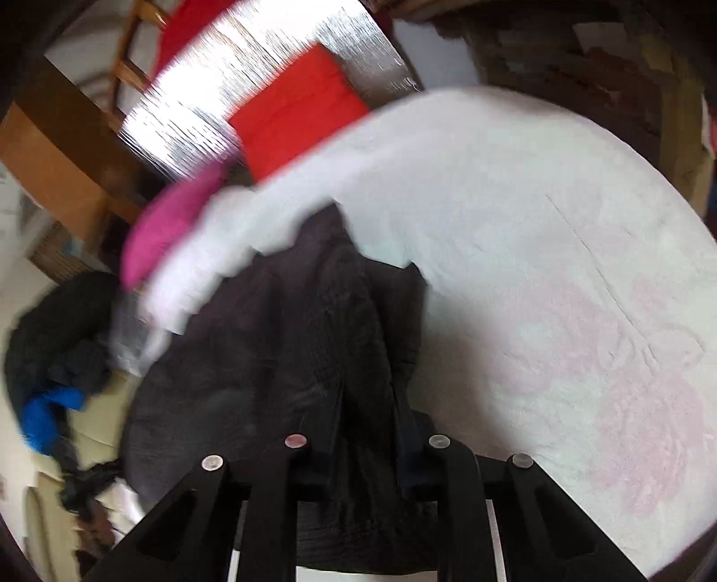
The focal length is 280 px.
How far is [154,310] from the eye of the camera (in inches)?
25.91

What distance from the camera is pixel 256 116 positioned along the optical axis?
62.2 centimetres

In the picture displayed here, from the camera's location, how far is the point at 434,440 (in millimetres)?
78

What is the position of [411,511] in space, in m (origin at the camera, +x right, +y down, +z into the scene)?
(0.018, 0.075, 0.085)

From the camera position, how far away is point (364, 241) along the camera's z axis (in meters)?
0.248

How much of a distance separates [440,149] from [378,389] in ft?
0.916

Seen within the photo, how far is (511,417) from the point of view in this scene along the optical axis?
115 millimetres

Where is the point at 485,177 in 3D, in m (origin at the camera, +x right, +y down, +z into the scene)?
(0.109, -0.123, 0.206)

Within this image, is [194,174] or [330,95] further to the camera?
[194,174]

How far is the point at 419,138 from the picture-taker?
1.003 feet

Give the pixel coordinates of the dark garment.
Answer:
(278,348)

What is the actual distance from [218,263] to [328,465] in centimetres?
50.6

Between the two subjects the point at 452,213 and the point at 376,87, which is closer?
the point at 452,213

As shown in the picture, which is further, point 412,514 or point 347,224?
point 347,224

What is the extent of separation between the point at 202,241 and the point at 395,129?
491 mm

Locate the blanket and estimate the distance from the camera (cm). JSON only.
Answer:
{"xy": [559, 269], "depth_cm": 13.5}

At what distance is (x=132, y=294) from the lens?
65.9 cm

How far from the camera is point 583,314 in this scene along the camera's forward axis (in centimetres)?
11.6

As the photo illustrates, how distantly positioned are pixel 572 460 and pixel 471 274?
128mm
